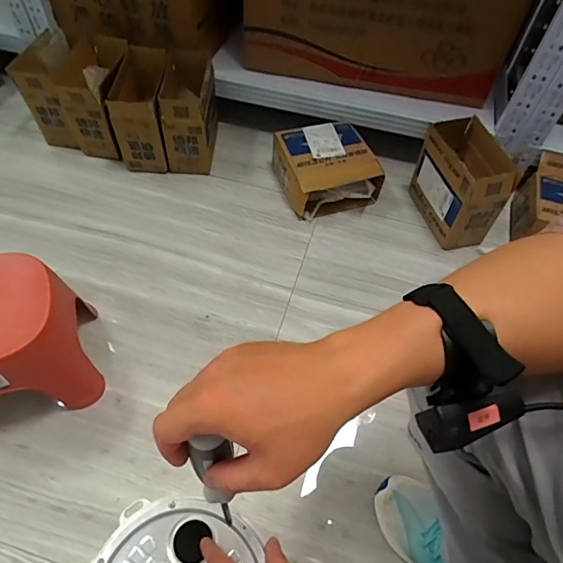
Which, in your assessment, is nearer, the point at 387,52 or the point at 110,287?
the point at 110,287

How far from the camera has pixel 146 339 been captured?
81.8 centimetres

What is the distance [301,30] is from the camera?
104.6cm

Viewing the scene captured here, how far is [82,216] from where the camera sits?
1001 millimetres

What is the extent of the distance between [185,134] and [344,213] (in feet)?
1.33

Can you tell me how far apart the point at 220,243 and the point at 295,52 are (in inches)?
20.88

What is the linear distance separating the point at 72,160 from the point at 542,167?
3.675 feet

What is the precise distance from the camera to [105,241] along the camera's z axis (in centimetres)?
96.2

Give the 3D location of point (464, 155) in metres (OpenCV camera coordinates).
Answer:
(0.398, -0.273, 0.958)

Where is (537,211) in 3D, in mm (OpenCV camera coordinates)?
(532, -146, 914)

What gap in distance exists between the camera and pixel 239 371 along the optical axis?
0.28 meters

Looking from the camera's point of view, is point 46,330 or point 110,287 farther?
point 110,287

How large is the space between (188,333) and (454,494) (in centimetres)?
53.8

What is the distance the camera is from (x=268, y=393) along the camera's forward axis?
267 mm

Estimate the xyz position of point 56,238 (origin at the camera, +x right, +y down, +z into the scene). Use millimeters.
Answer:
(-488, -92, 954)

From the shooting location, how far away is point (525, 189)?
103.5 cm

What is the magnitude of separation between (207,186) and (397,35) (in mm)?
556

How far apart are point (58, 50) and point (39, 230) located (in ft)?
1.55

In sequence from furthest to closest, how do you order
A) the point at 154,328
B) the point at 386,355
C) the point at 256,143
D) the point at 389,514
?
the point at 256,143 → the point at 154,328 → the point at 389,514 → the point at 386,355

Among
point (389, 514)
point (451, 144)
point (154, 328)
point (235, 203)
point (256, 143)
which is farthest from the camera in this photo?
point (256, 143)

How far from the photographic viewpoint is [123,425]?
2.385 feet

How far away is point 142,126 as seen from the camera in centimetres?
98.2
